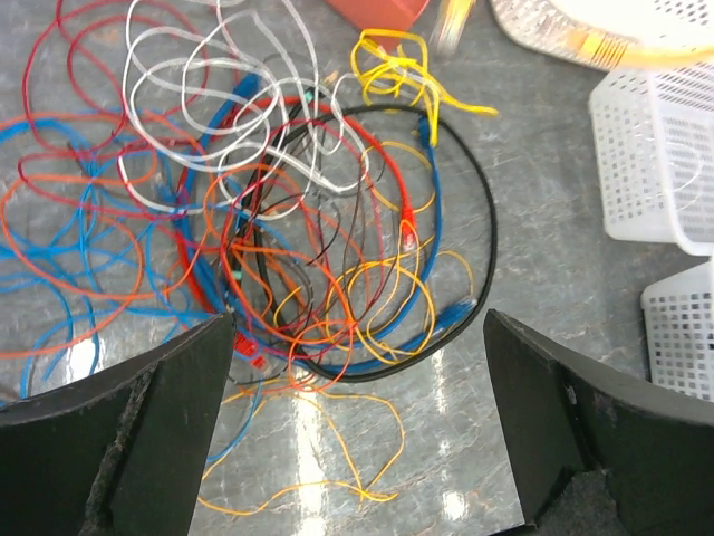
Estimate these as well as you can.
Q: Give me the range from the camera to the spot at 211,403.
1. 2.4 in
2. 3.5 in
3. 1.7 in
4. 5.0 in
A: 4
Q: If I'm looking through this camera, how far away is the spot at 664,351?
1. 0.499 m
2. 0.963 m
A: 1
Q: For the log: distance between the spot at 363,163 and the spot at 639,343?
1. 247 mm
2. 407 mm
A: 2
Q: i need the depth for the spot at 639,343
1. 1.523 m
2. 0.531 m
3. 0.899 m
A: 2
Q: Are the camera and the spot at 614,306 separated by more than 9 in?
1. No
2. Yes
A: 2
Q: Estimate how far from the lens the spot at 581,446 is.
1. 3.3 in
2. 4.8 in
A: 1
